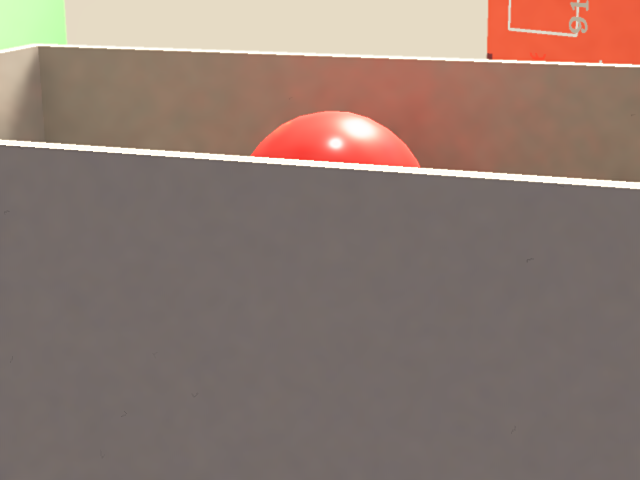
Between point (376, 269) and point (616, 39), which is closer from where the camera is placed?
point (376, 269)

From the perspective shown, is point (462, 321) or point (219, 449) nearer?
point (462, 321)

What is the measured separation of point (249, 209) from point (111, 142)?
0.811ft

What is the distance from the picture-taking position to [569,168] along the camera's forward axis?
0.45 meters

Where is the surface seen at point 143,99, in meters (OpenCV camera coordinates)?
(-0.074, -0.059, 0.504)

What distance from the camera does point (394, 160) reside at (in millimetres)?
393

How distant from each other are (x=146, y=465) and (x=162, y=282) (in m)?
0.05

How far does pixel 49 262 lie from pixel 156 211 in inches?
1.38

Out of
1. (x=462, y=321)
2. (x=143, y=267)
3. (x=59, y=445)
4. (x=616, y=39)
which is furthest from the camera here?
(x=616, y=39)

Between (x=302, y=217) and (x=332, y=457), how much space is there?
60mm

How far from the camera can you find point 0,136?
0.49m

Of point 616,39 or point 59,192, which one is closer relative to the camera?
point 59,192

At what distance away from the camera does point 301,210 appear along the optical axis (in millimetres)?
276

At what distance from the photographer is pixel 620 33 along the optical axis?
0.60 metres

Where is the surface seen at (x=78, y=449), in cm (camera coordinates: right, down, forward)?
(-6.4, 5.5, 31.7)

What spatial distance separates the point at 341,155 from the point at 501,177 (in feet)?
0.43

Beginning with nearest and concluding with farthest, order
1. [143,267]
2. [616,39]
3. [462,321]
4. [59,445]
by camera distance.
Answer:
[462,321], [143,267], [59,445], [616,39]

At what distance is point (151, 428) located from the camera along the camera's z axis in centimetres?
30.7

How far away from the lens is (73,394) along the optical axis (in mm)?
313

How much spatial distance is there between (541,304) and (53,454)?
0.14 m

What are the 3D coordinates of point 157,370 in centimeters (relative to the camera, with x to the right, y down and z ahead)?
(-4.1, 3.3, 30.2)

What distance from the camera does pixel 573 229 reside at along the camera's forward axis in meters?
0.26

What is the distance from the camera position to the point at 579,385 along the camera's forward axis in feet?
0.86
